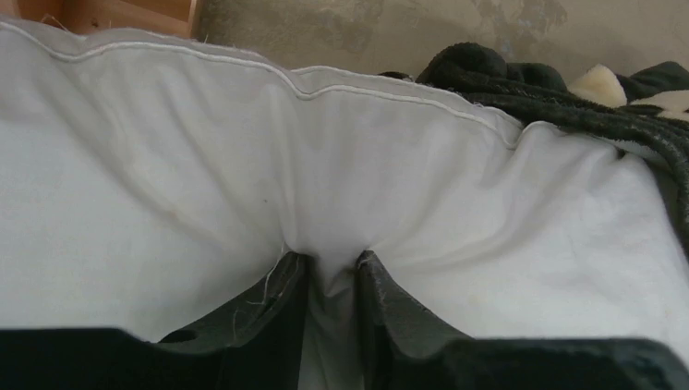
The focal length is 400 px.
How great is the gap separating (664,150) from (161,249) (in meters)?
0.234

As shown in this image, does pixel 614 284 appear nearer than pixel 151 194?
No

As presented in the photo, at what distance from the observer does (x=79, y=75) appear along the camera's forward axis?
0.150 m

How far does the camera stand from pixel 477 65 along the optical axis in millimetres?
290

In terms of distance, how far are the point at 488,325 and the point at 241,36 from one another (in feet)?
0.869

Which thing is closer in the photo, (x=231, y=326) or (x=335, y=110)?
(x=231, y=326)

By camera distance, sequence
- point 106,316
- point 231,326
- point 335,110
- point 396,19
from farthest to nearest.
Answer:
point 396,19 → point 335,110 → point 106,316 → point 231,326

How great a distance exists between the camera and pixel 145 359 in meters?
0.041

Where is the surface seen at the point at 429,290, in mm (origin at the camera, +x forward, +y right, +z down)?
(158, 34, 38)

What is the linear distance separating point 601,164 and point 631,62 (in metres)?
0.355

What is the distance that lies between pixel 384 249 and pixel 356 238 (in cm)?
1.2

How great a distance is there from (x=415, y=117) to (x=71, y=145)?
0.134m

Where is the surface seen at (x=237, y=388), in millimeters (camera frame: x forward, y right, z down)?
(61, -16, 30)

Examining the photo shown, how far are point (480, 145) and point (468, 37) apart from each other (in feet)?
0.784

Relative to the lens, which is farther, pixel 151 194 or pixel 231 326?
pixel 151 194

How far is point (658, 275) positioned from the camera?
181 millimetres

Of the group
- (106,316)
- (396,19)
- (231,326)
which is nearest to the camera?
(231,326)

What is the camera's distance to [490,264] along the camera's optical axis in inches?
6.50

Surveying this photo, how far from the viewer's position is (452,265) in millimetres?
163

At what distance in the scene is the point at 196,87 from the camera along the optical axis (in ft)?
0.516

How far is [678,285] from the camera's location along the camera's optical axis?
0.596 feet

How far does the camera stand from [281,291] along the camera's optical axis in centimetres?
10.1

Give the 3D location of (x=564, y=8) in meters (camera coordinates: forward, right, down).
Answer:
(0.408, 0.232, -0.196)
